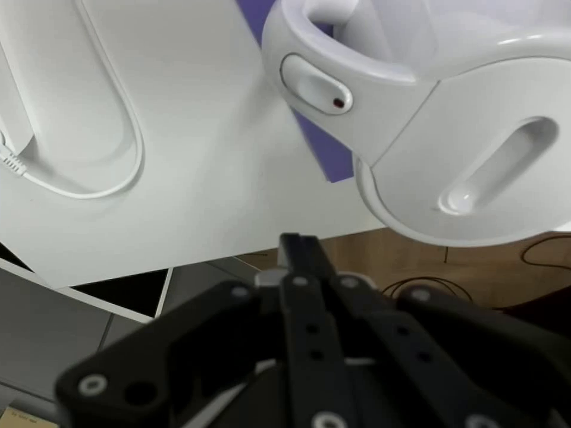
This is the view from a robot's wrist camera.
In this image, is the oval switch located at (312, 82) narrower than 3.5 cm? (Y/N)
Y.
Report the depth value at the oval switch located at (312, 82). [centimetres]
From the lens, the oval switch located at (312, 82) is about 20.3 cm away.
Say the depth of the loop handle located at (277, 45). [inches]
The loop handle located at (277, 45) sits 8.4 in from the camera.
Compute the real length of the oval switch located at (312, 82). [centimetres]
The span of the oval switch located at (312, 82) along its longest direction is 3.9 cm.
